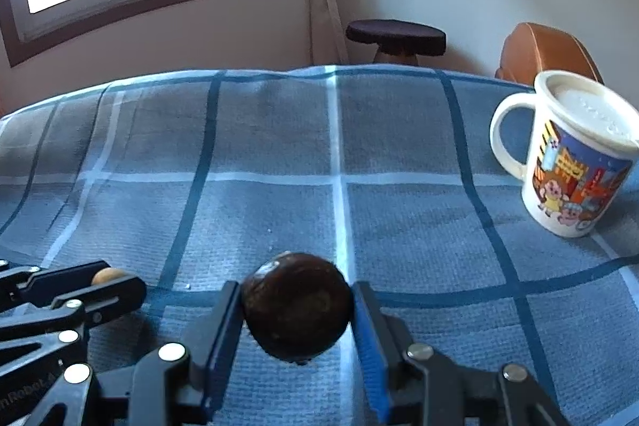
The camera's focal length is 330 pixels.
Query: Would pushing the dark brown round fruit located at (298,300) to the left, as seen from the camera, move it toward the round brownish-yellow fruit located at (108,274)?
Result: yes
Query: If depth is the z coordinate along the optical axis, pointing away from the lens, is the depth of the dark brown round fruit located at (298,300) higher than that of the round brownish-yellow fruit located at (108,274)?
Result: no
Query: If you edit the photo so the dark brown round fruit located at (298,300) and the round brownish-yellow fruit located at (108,274) trade places, would the round brownish-yellow fruit located at (108,274) then be on the right or left of the dark brown round fruit located at (298,300)?
Result: right
